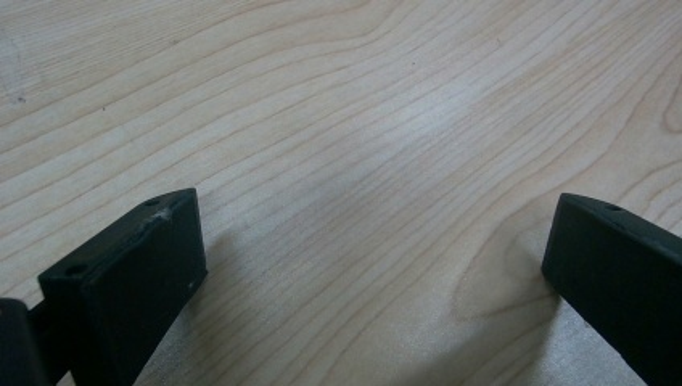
> how far apart point (451,45) and point (158,216)
Answer in millimetres. A rough figure will do. Digits only.
115
> how far apart point (274,293) and point (238,184)
Answer in millimetres. A rough figure will do. Digits only.
35
> how far apart point (373,348) and point (31,135)
Answer in millimetres. A rough figure will do. Digits only.
127
> which one is more distant point (31,135) or point (158,216)
point (31,135)
> Work out how far point (451,45) is from the camera's viewpoint. Answer in millimetres. A rough figure will do. Digits only.
130
> point (373,348) or point (58,69) nearer to camera
point (373,348)
> In this picture, how far from the camera is point (238,184), in millimetres? A rough figure will do. Digits only.
106
